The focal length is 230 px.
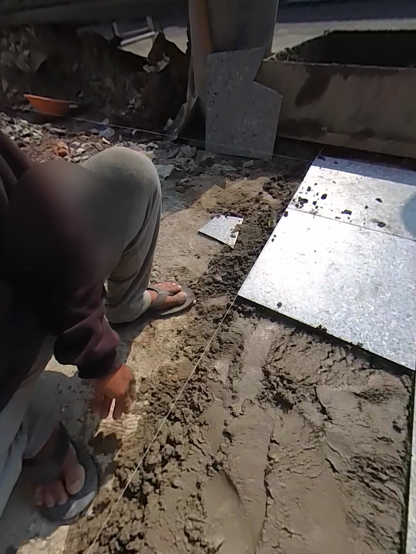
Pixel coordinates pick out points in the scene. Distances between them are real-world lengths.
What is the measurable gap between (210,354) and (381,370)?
368 mm

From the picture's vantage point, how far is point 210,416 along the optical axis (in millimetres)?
451

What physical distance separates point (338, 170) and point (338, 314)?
0.682m

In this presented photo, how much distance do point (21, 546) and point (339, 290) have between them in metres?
0.798

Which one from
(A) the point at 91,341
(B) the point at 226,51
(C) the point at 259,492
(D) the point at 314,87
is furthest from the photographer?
(B) the point at 226,51

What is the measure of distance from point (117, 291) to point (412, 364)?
2.162ft

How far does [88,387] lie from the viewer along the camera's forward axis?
0.546m

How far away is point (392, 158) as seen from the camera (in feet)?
2.873

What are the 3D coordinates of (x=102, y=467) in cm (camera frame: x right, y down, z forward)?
(-20.2, 36.6, 43.6)

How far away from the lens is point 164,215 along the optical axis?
942 millimetres

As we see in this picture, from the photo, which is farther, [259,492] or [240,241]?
[240,241]

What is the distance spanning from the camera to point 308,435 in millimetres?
412

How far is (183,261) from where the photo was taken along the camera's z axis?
0.769m

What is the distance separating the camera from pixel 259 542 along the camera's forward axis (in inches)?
13.51

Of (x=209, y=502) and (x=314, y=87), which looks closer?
(x=209, y=502)

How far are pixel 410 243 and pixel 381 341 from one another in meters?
0.344

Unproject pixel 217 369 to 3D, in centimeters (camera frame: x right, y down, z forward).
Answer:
(2.1, 20.9, 51.1)

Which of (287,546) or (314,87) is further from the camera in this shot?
(314,87)

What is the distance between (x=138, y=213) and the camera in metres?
0.381

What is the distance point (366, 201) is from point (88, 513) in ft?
3.517

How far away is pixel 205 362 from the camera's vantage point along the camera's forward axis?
51.9 cm

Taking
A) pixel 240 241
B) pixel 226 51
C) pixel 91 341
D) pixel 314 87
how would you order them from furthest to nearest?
pixel 226 51 → pixel 314 87 → pixel 240 241 → pixel 91 341

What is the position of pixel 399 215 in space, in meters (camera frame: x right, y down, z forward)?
(0.609, -0.196, 0.712)
